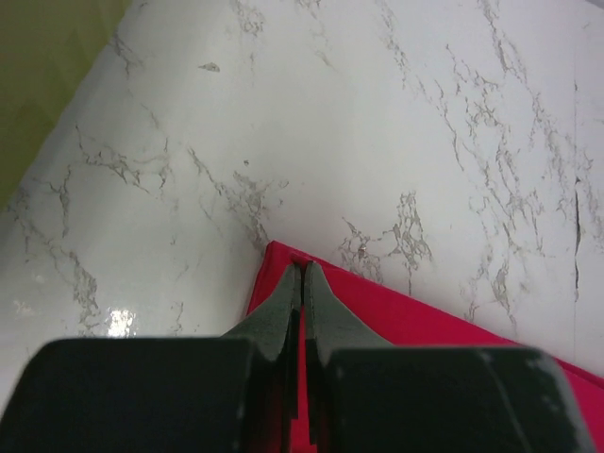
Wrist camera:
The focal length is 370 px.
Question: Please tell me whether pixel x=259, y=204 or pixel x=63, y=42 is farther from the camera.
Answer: pixel x=259, y=204

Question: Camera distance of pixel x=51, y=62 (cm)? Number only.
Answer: 14.1

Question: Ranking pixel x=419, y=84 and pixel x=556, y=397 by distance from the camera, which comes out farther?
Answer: pixel x=419, y=84

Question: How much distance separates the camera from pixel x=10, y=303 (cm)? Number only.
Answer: 17.7

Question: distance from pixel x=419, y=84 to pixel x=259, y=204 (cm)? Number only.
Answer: 14.9

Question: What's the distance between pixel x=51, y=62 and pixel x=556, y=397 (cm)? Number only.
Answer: 18.1

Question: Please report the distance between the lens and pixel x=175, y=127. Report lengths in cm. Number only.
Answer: 21.1

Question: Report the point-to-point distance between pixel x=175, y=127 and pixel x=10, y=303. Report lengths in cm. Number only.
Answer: 12.1

